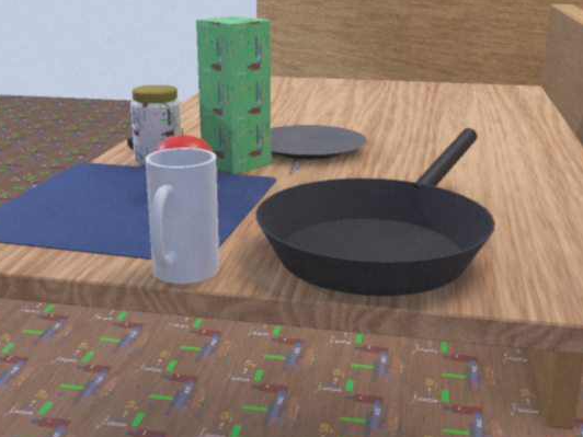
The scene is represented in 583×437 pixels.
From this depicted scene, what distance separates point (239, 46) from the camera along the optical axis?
38.17 inches

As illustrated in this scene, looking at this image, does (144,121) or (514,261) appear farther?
(144,121)

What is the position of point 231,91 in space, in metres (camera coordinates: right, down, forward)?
(-0.079, -0.168, 0.980)

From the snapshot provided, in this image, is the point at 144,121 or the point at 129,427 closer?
the point at 144,121

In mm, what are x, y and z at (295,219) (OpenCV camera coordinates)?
(4, 1, 824)

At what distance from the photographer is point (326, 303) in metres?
0.672

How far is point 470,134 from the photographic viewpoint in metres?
0.959

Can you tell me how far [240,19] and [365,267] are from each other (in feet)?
1.594

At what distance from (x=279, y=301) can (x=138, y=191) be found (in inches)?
13.81

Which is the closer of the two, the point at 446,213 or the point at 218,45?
the point at 446,213

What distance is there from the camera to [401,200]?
85.4 centimetres

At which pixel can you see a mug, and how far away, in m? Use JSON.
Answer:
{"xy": [183, 215], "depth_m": 0.677}

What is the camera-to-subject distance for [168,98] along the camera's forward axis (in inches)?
40.20

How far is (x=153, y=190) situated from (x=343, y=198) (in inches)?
10.26

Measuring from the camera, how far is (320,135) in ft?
3.936

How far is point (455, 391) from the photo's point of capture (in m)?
2.070

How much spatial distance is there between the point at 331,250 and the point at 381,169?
1.027 ft

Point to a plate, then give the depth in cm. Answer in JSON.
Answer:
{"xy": [313, 141], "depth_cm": 117.9}

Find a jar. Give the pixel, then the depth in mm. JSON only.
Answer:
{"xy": [153, 117], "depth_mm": 1019}

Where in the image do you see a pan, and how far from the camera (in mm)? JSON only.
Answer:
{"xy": [378, 230], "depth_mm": 825}

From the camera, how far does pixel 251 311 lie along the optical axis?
68.8 centimetres
